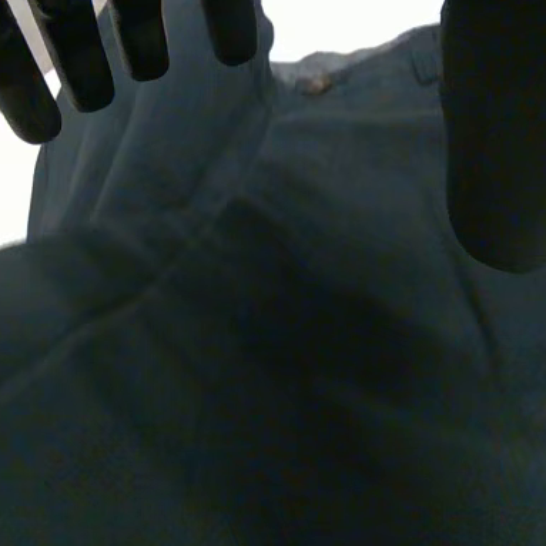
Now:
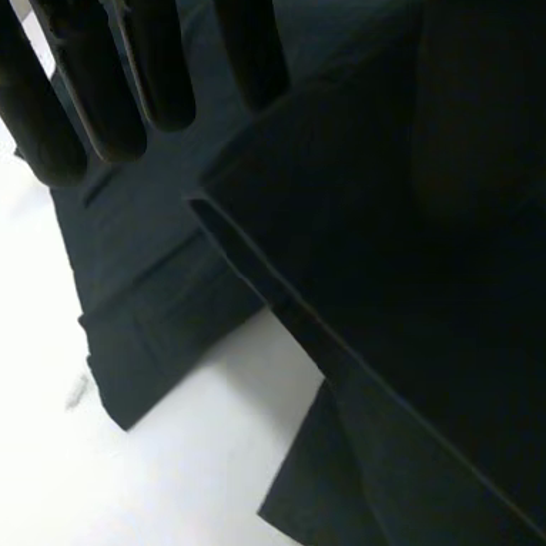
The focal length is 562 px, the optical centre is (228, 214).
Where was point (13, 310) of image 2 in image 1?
out of view
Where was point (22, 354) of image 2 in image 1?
out of view
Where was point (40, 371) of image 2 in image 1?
out of view
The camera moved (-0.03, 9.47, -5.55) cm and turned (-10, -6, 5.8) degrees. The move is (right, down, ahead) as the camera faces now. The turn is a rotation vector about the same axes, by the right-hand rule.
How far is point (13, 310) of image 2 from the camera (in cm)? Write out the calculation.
Match in image 1: out of view, so can't triangulate
Depth ≈ 36.3 cm
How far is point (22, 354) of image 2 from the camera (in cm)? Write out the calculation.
Match in image 1: out of view, so can't triangulate
Depth ≈ 33.1 cm
